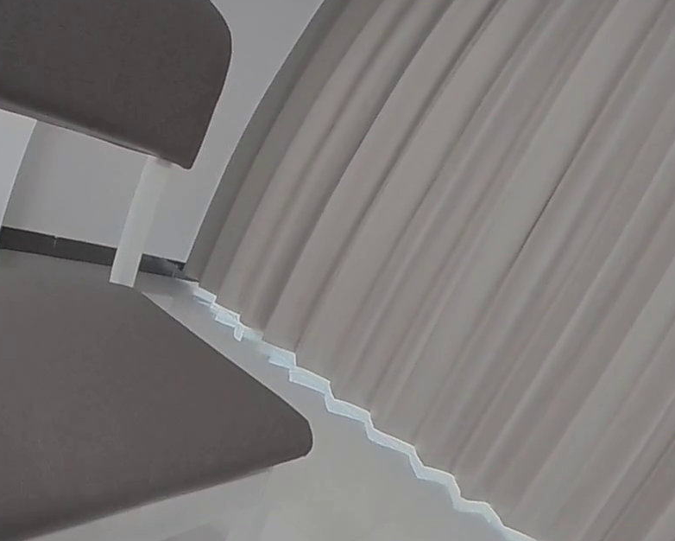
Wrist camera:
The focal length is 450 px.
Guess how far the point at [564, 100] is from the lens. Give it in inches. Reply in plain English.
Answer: The range from the camera to the point at [564, 100] is 58.1 inches.
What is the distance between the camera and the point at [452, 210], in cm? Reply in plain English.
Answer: From the lens, the point at [452, 210] is about 164.9 centimetres away.
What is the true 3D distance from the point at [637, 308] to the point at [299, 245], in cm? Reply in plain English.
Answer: The direct distance between the point at [637, 308] and the point at [299, 245] works out to 136.9 centimetres.
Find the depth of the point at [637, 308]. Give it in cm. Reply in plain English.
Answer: Relative to the camera, the point at [637, 308] sits at a depth of 117.2 centimetres.
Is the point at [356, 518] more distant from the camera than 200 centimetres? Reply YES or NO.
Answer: NO
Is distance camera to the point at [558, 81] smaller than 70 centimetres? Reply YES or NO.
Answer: NO
